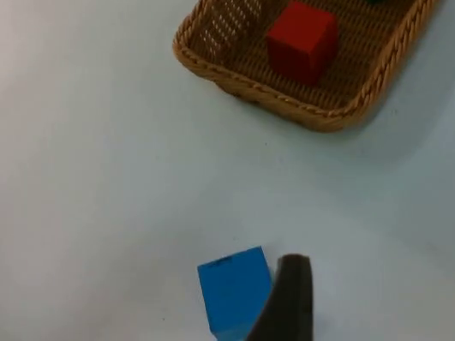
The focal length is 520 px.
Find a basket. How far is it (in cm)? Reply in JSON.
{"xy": [360, 41], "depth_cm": 52.4}
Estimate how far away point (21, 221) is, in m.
0.477
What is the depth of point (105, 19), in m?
0.591
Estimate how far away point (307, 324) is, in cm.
8.6
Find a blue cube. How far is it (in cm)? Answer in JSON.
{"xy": [233, 284], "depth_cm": 37.7}
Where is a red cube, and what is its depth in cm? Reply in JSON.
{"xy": [300, 42], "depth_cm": 46.4}
